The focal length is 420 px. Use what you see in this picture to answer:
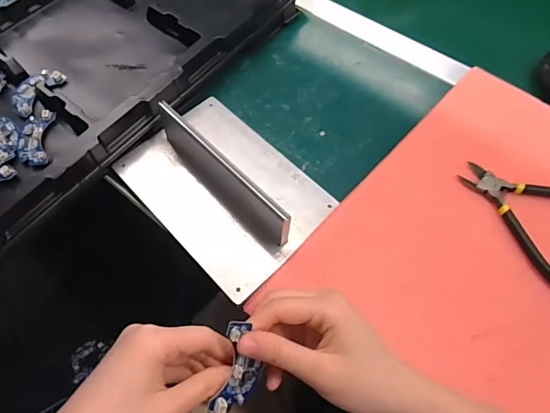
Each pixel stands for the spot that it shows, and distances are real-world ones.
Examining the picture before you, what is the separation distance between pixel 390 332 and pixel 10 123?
42.8 cm

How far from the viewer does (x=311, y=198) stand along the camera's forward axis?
1.357 ft

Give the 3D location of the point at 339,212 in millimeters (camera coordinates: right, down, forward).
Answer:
(61, 5, 400)

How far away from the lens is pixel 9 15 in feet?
1.603

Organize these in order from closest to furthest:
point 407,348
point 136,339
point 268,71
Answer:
point 136,339, point 407,348, point 268,71

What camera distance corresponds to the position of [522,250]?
1.280ft

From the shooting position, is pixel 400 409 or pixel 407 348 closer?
pixel 400 409

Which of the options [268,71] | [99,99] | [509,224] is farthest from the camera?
[268,71]

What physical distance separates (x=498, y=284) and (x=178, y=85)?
1.201 feet

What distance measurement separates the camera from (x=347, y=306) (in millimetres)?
284

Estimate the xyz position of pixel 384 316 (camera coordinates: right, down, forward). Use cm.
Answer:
(9.4, 9.4, 37.2)

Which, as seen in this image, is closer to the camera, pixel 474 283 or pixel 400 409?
pixel 400 409

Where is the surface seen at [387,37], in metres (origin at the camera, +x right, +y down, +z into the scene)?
(0.147, -0.223, 0.543)

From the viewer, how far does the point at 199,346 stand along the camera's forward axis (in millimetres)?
284

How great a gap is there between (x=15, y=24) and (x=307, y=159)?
0.406 metres

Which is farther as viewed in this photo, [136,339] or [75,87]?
[75,87]

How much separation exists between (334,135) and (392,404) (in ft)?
0.913

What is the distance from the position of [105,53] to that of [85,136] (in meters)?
0.146

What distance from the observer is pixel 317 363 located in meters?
0.276

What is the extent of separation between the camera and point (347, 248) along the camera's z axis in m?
0.388

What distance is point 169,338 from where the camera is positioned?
0.893 feet

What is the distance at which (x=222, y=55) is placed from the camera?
18.79 inches

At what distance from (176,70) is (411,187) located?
0.273 m
